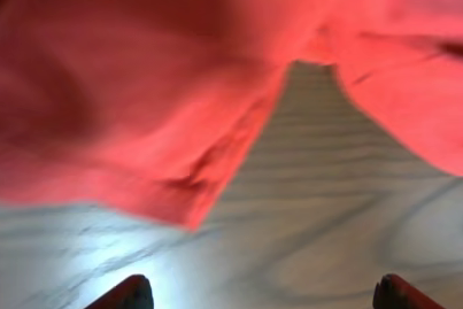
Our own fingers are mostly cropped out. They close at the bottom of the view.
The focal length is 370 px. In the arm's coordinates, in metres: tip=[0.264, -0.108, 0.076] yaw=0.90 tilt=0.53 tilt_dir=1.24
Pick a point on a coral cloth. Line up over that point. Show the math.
Coral cloth: pixel (91, 66)
Going straight down, the gripper lands at: (175, 194)
Offset right in the image ≈ -0.029 m
Offset up in the image ≈ 0.055 m
Image right, in the arm's axes = (cos(yaw), sin(yaw)) = (cos(0.90), sin(0.90)) = (0.622, 0.783)
Image up, in the arm's axes = (-sin(yaw), cos(yaw)) = (-0.783, 0.622)
Move = offset right · image right + offset up · image up = -0.029 · (0.622, 0.783) + 0.055 · (-0.783, 0.622) = (-0.061, 0.012) m
Goal = tip + move = (0.264, -0.108) + (-0.061, 0.012) = (0.203, -0.096) m
Distance to move = √((-0.061)² + 0.012²) = 0.062 m
Lined up already (within 0.02 m)? 0.062 ≥ 0.02, so no
